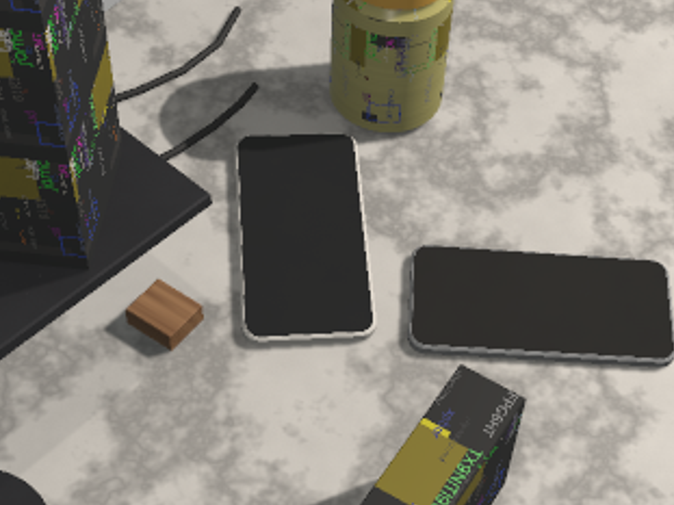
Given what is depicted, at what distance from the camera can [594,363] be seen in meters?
0.811

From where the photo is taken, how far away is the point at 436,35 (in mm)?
861

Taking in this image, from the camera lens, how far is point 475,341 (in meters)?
0.811

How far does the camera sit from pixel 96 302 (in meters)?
0.832

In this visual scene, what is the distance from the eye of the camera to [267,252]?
33.38 inches

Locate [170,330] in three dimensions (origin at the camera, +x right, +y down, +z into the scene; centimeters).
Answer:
(-9.2, 4.4, 80.4)

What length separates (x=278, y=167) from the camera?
0.890 meters

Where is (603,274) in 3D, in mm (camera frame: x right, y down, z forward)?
(163, 13, 845)

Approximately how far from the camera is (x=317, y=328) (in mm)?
815

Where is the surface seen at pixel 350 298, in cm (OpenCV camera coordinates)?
(0.8, 2.7, 82.9)

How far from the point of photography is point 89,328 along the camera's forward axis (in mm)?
821

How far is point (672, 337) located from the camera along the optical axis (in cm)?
81.7
